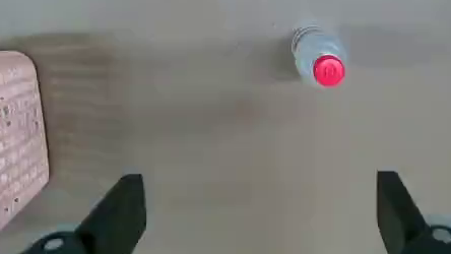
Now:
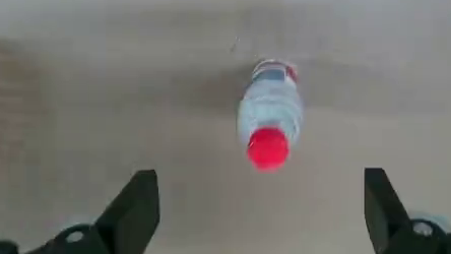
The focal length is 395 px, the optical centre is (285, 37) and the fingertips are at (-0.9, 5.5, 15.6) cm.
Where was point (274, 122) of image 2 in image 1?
[329, 52]
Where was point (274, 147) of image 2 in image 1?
[333, 67]
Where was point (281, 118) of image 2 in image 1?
[334, 51]
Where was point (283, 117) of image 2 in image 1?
[335, 51]
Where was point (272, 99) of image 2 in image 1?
[322, 43]
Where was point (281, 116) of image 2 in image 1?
[334, 50]
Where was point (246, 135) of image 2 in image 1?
[307, 69]
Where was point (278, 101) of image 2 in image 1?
[327, 41]
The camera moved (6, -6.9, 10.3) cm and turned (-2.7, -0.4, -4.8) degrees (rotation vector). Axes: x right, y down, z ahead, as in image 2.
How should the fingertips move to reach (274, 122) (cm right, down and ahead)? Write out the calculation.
Same point in image 1: (329, 52)
Lens distortion: small
Without the rotation = (329, 52) rotated by (2.7, 0.4, 4.8) degrees = (331, 37)
Parallax in y = 37 − 122 = -85 px
Pixels from centre = 37 − 37 = 0 px
Depth = (focal length × move down − pixels from centre × move ahead) / parallax = (395 × (-6.9) − 0 × 10.3) / (-85) = (-2725.5 − 0) / (-85) = -2725.5 / (-85) = 32.1 cm
Right of the camera = (x − centre x) × depth / focal length = (274 − 285) × 32.1 / 395 = -0.9 cm
Down from the camera = (y − centre y) × depth / focal length = (122 − 37) × 32.1 / 395 = 6.9 cm
Offset = (right, down, depth) − fingertips = (-0.9, 6.9, 32.1) − (-0.9, 5.5, 15.6) = (0.0, 1.4, 16.5) cm
Between the fingers? no
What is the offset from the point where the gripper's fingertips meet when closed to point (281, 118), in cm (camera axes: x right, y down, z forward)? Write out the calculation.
Same point in image 1: (334, 51)
Lens distortion: small
Without the rotation = (334, 51) rotated by (2.7, 0.4, 4.8) degrees = (336, 37)
Parallax in y = 37 − 118 = -81 px
Pixels from centre = 37 − 37 = 0 px
Depth = (focal length × move down − pixels from centre × move ahead) / parallax = (395 × (-6.9) − 0 × 10.3) / (-81) = (-2725.5 − 0) / (-81) = -2725.5 / (-81) = 33.6 cm
Right of the camera = (x − centre x) × depth / focal length = (281 − 285) × 33.6 / 395 = -0.3 cm
Down from the camera = (y − centre y) × depth / focal length = (118 − 37) × 33.6 / 395 = 6.9 cm
Offset = (right, down, depth) − fingertips = (-0.3, 6.9, 33.6) − (-0.9, 5.5, 15.6) = (0.6, 1.4, 18.0) cm
Between the fingers? no
